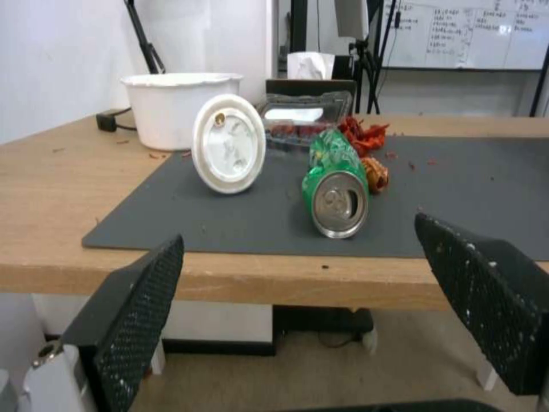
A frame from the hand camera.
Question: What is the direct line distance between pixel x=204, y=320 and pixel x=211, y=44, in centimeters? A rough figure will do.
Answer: 79 cm

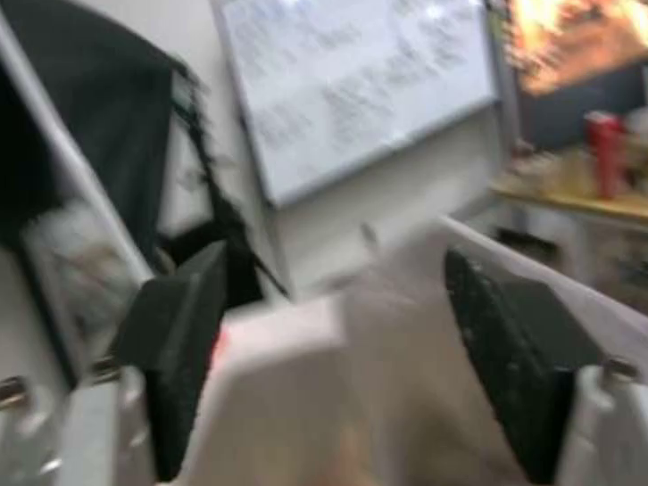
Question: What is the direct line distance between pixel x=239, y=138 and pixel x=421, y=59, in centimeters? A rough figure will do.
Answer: 106 cm

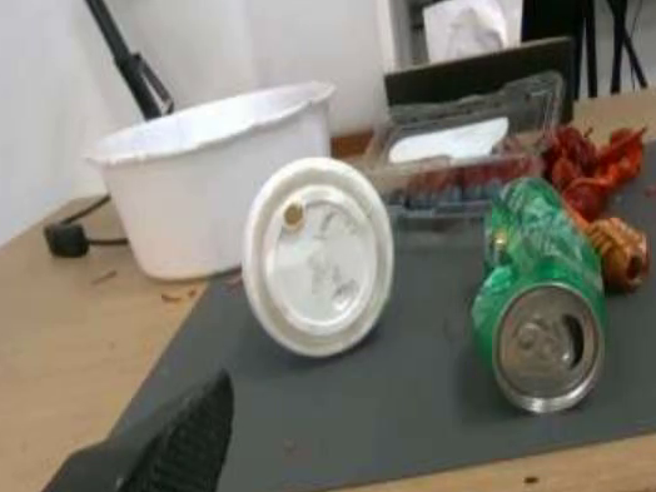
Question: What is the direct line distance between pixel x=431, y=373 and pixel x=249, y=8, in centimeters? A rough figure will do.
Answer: 62 cm

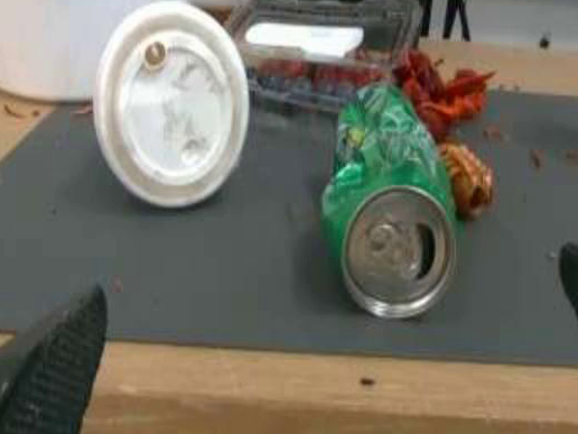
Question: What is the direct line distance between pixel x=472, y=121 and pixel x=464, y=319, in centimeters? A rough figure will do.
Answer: 29 cm

